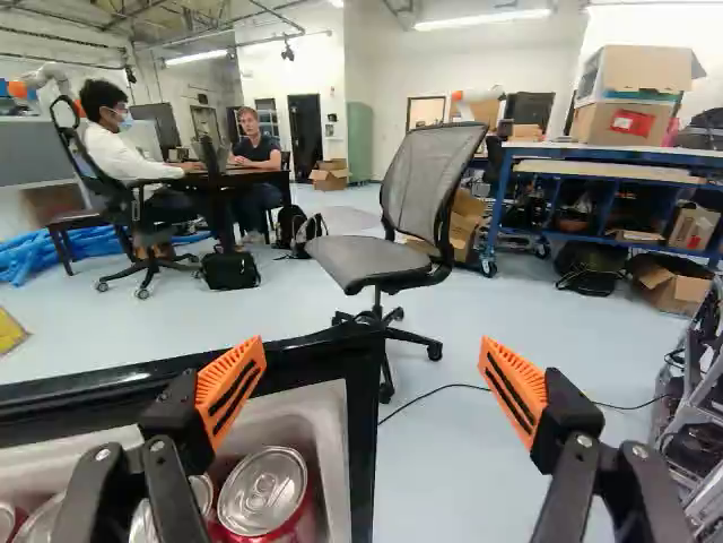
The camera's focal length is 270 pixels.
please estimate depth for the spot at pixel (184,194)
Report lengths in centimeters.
Approx. 187.6 centimeters
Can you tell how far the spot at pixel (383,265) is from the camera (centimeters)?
Approx. 99.5 centimeters
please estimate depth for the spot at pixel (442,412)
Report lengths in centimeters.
Approx. 107.4 centimeters
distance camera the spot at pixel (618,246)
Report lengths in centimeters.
Approx. 202.6 centimeters
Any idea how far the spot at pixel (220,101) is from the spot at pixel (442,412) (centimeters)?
Approx. 853.3 centimeters
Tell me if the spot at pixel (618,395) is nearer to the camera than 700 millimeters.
No
